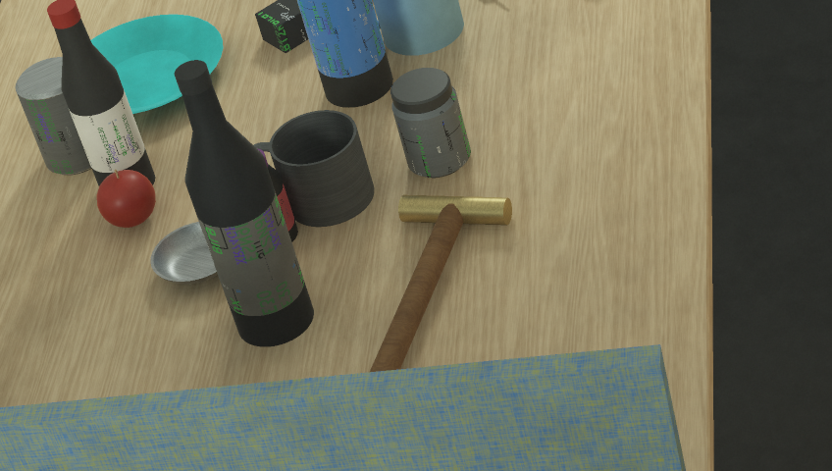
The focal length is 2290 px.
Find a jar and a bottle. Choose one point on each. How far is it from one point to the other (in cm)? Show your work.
Jar: at (430, 123), depth ≈ 228.4 cm
Bottle: at (96, 99), depth ≈ 233.9 cm
Offset across the image ≈ 34.1 cm
Depth offset = 233.9 - 228.4 = 5.5 cm
Distance = sqrt(offset across the image^2 + depth offset^2) = sqrt(34.1^2 + 5.5^2) = 34.5 cm
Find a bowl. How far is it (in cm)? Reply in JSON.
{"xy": [183, 256], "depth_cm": 231.8}
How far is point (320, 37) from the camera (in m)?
2.412
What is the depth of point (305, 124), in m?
2.338
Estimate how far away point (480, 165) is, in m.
2.335
